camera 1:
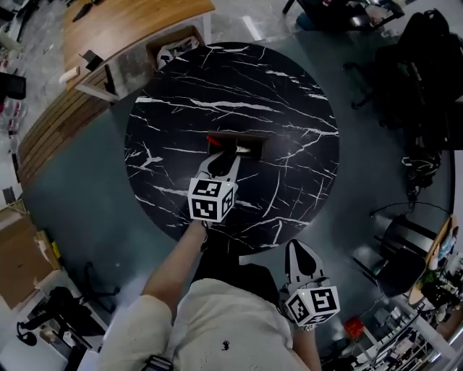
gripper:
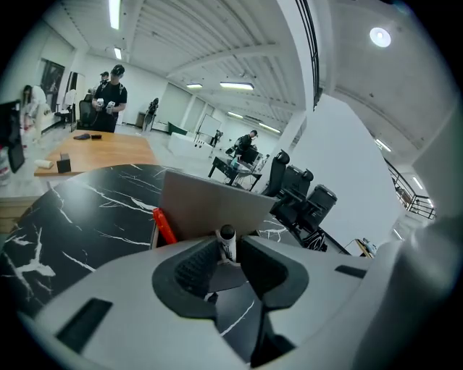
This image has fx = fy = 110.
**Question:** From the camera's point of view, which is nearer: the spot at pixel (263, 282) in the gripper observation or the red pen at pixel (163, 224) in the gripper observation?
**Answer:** The spot at pixel (263, 282) in the gripper observation.

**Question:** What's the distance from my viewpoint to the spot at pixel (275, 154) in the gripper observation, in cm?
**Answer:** 218.3 centimetres.

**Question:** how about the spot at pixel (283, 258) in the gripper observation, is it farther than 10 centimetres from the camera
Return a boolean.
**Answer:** False

